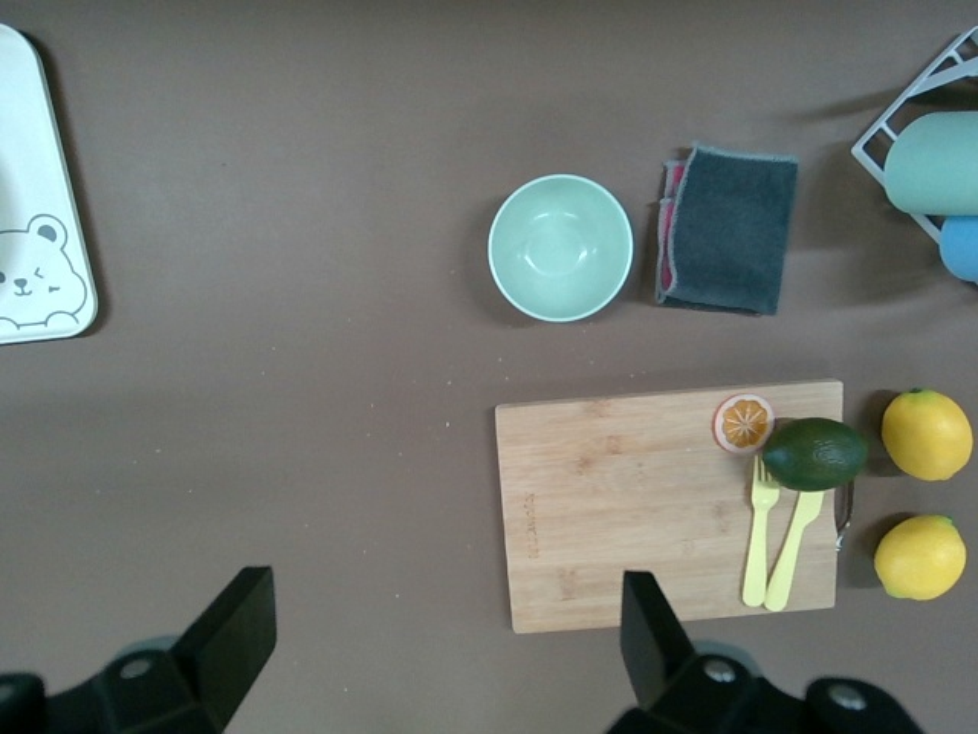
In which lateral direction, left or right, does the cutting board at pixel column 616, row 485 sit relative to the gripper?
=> Right
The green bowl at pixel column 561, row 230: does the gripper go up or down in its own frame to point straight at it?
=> Up
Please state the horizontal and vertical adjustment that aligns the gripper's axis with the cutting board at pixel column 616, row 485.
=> Right by 133 mm, down by 98 mm
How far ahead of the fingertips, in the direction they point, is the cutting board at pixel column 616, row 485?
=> Approx. 395 mm
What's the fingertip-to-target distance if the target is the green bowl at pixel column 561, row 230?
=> Approx. 409 mm
